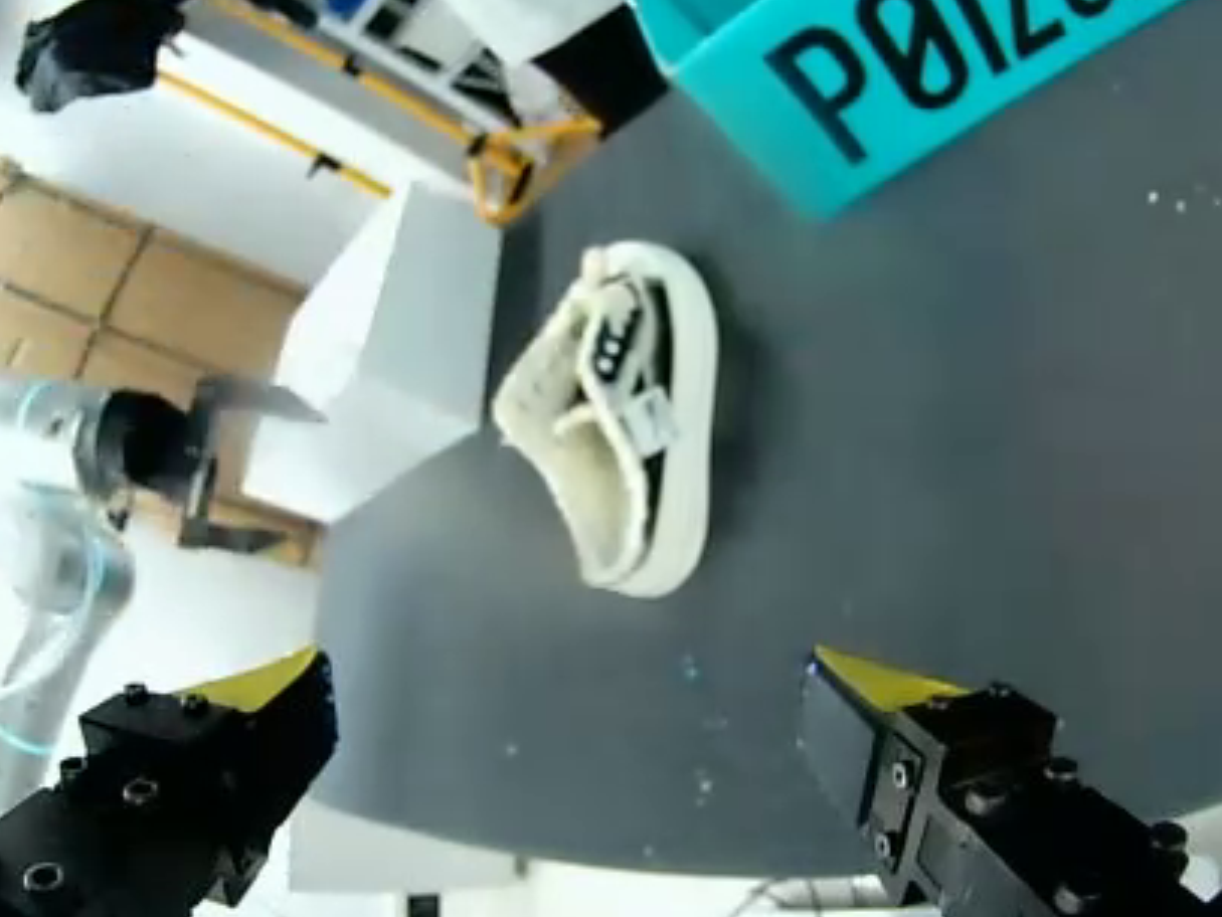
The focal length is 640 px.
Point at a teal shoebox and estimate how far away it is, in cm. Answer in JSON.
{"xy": [843, 22], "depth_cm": 26.7}
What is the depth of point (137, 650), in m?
1.235
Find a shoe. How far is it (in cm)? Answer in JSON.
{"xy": [607, 402], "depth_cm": 36.3}
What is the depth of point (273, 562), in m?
1.552
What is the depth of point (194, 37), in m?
1.607
